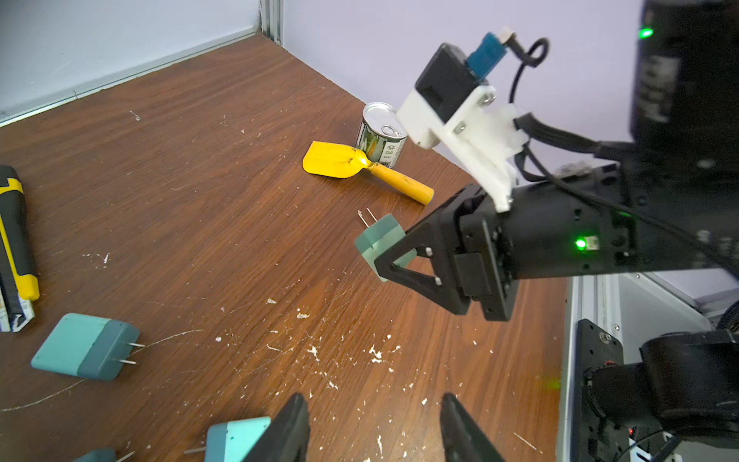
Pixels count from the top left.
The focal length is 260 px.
Query: How far does the point at x=160, y=219 sit from the point at x=563, y=429 in millimeters?
Result: 521 millimeters
Query: How far does the point at x=469, y=409 sit from the point at x=187, y=309 in millimeters?
Result: 310 millimeters
Query: How far does the point at x=282, y=302 sit from the point at x=221, y=146 in millimeters?
Result: 229 millimeters
Query: So how far away from us is the point at x=282, y=302 in this picture in millimeters?
Result: 281 millimeters
Query: Give me the range from the camera to the point at x=221, y=146. (Unit: millimeters)
Result: 356 millimeters
Query: How far off is the point at x=563, y=429 from whoever took this picture in millimeters?
Result: 310 millimeters
Query: hey which is further back, the point at x=160, y=219 or the point at x=588, y=219
Result: The point at x=160, y=219
Query: Please report the distance between the lens and the point at x=187, y=309. (Unit: millimeters)
Result: 251 millimeters
